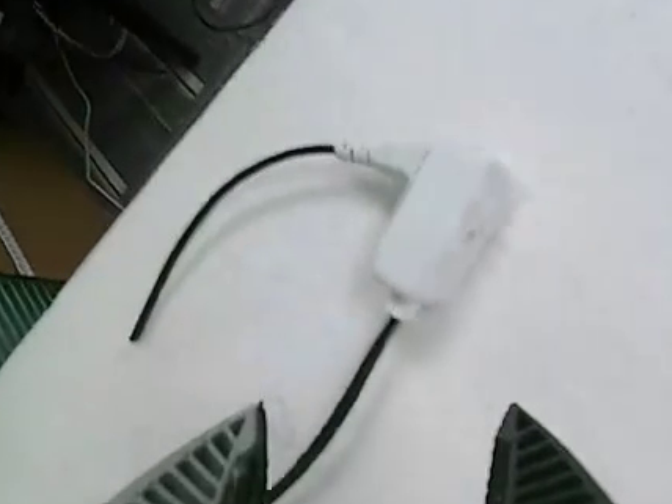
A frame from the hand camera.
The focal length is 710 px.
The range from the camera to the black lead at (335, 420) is 23.2 centimetres.
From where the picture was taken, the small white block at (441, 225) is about 22.0 centimetres away.
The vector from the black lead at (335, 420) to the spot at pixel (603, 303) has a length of 9.1 centimetres.
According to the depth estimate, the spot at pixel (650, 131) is 21.7 centimetres from the camera.
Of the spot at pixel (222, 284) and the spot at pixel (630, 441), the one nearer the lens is the spot at pixel (630, 441).
